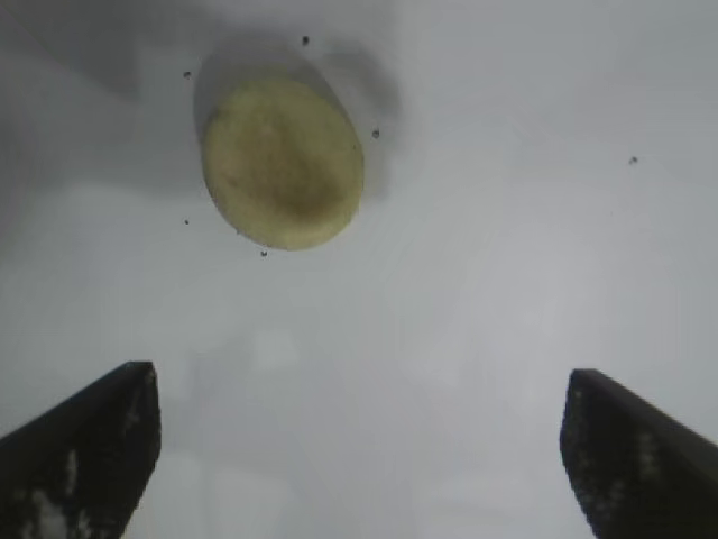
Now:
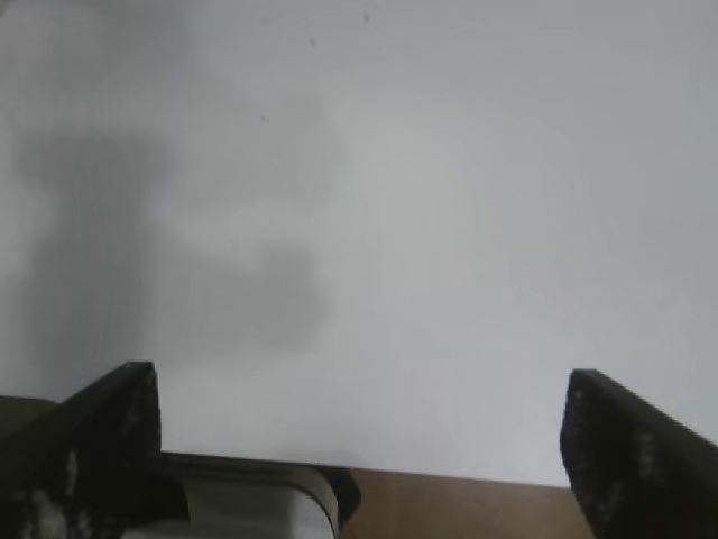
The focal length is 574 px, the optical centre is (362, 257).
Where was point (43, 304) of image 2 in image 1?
out of view
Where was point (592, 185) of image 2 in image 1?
hidden
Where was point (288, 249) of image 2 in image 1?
out of view
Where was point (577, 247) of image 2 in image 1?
out of view
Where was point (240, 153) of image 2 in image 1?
hidden
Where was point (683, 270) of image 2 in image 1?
out of view
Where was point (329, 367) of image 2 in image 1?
out of view
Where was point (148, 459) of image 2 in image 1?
on the gripper
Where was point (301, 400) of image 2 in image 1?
out of view
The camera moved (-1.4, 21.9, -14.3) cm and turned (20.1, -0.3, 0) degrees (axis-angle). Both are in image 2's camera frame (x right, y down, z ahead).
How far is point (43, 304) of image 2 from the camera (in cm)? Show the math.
Match in image 1: out of view, so can't triangulate
Depth: about 34.3 cm
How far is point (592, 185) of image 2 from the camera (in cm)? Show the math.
Match in image 1: hidden, so can't triangulate
Depth: about 34.6 cm
